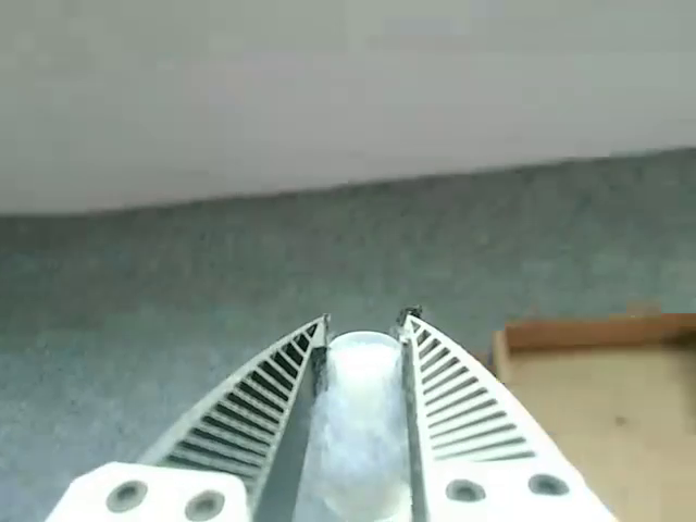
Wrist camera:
Q: How far does the white cap at (362, 413) lie from the point of view of this shot?
A: 118.9 cm
B: 55.7 cm
C: 12.3 cm
D: 26.1 cm
A: C
Q: Distance between the white cap at (362, 413) and the point at (347, 69) please
A: 68.5 cm
B: 32.2 cm
C: 145.6 cm
D: 309.6 cm
A: B
Q: Using depth, how far is the point at (214, 465) from the point at (285, 263)?
A: 82.5 cm
B: 18.5 cm
C: 39.1 cm
A: C
Q: Out of the point at (214, 465) and the point at (152, 70), which one is the farther away?
A: the point at (214, 465)
B: the point at (152, 70)
A: B
Q: What is the distance between the camera and the point at (91, 64)?
A: 68.1 cm
B: 121.8 cm
C: 38.1 cm
A: C
Q: farther from camera: the point at (285, 263) or the point at (347, 69)?
A: the point at (285, 263)
B: the point at (347, 69)
A: A
Q: Give me the depth of the point at (173, 312).
A: 46.1 cm
B: 68.7 cm
A: A
